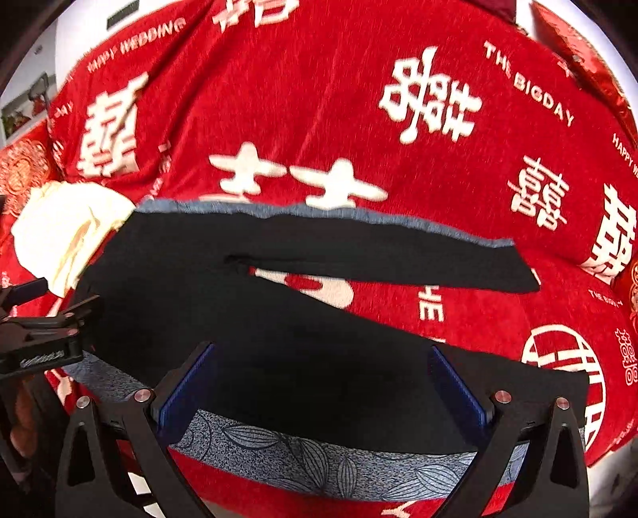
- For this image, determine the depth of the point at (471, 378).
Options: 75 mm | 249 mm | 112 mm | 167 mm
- 75 mm
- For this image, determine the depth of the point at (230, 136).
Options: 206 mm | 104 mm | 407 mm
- 407 mm
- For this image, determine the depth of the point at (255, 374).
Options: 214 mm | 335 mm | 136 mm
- 214 mm
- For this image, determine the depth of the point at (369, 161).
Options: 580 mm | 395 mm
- 395 mm
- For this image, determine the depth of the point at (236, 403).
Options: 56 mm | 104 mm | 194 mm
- 194 mm
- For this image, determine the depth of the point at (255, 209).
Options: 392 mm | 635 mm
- 392 mm
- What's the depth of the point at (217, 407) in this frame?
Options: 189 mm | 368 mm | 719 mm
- 189 mm
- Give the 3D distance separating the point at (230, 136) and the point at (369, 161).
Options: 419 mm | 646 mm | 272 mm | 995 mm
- 272 mm
